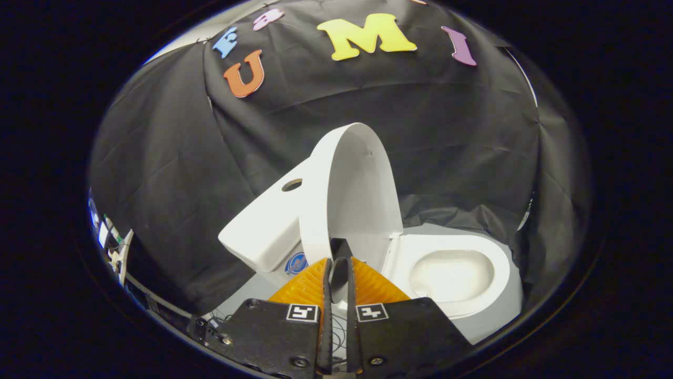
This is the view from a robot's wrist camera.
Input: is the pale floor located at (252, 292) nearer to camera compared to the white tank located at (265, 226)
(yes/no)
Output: no
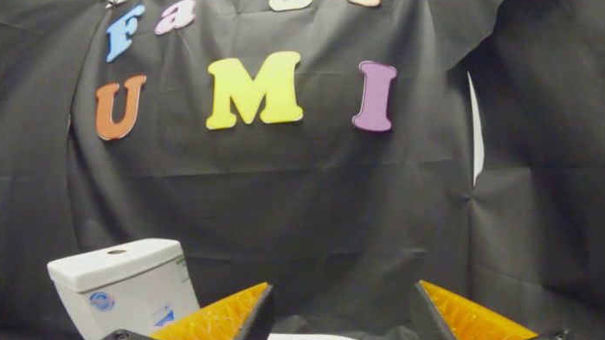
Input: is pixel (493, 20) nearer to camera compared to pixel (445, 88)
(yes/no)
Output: yes
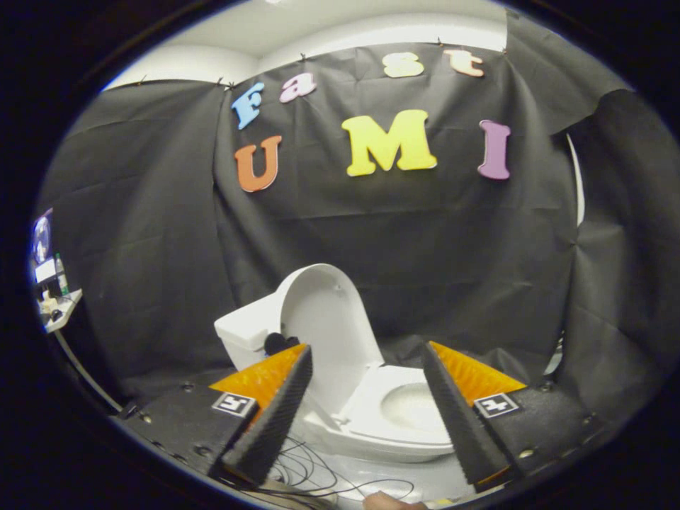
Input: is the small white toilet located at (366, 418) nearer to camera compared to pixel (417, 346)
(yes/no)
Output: yes
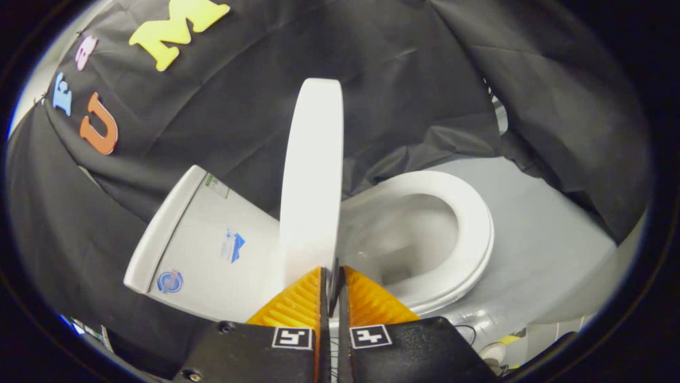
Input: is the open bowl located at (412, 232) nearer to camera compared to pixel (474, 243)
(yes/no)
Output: no
